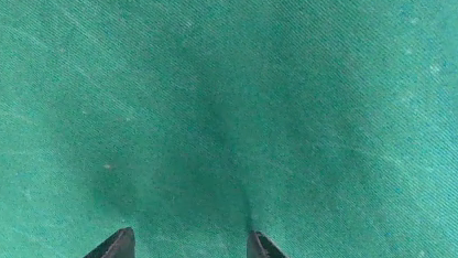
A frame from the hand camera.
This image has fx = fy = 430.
How far apart sideways are the gripper tips and the cloth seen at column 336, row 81, and in what direction, in centimetres?
Answer: 4.7 cm to the right
Determine if the end effector, advanced 2 cm along its pointing direction, would still be short of the cloth. Write 1 for yes and 0 for no.
Answer: 1
